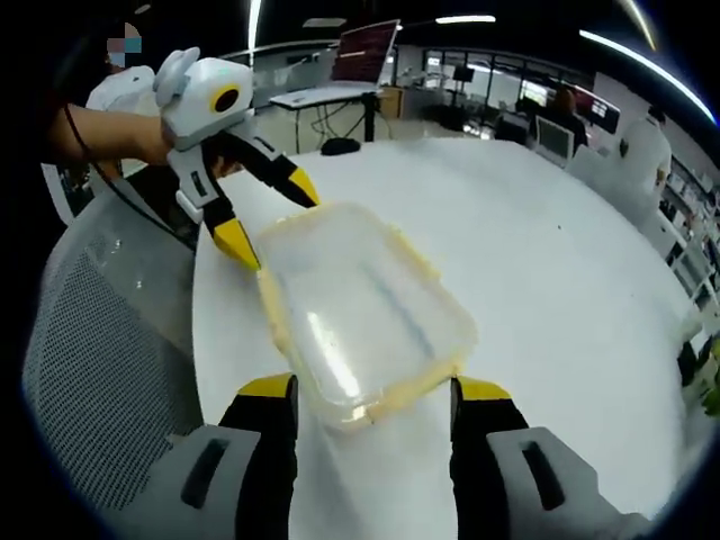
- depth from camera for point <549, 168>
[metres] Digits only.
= 0.638
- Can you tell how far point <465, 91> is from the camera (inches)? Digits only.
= 143.2
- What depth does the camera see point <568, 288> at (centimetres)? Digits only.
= 24.4
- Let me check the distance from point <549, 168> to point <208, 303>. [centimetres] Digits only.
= 103.9
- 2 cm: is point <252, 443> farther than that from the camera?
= yes
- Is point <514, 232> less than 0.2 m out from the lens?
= no
